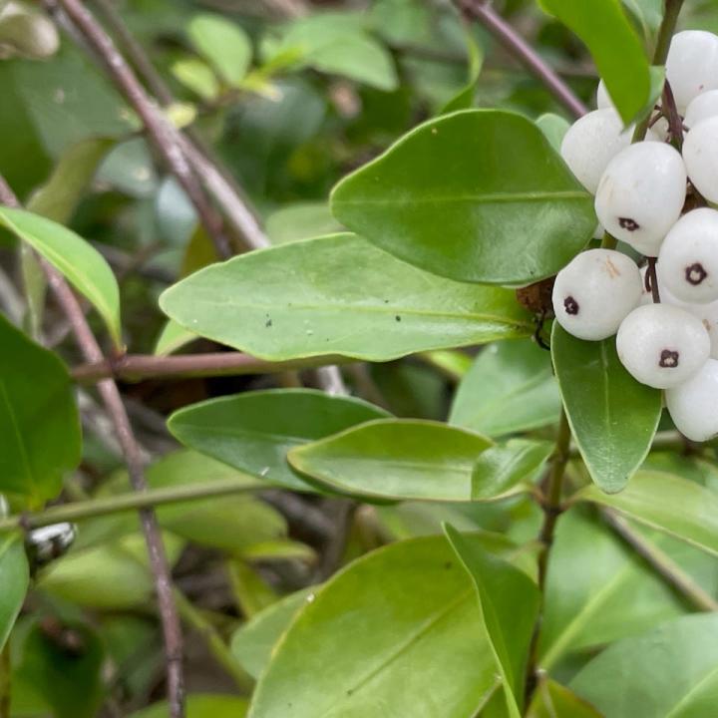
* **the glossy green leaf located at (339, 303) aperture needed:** 11 millimetres.
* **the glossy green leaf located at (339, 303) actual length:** 34 millimetres.
